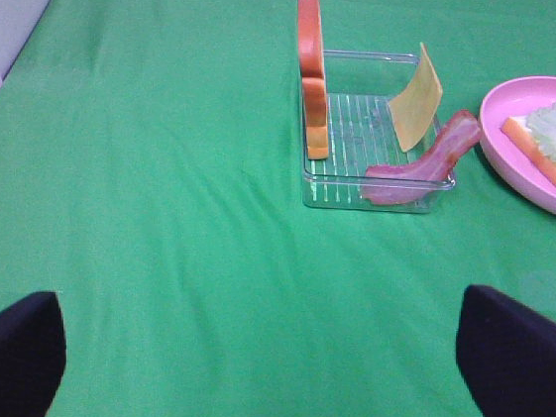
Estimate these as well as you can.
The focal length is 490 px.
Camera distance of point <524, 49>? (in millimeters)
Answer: Approx. 661 millimeters.
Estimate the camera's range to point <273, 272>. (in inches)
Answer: Approx. 16.4 inches.
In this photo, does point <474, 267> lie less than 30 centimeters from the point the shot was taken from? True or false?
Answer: False.
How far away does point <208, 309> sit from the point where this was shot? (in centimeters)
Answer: Approx. 39.1 centimeters.
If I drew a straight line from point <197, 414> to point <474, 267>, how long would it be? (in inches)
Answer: Approx. 10.3 inches.
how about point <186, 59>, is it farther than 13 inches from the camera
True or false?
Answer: True.
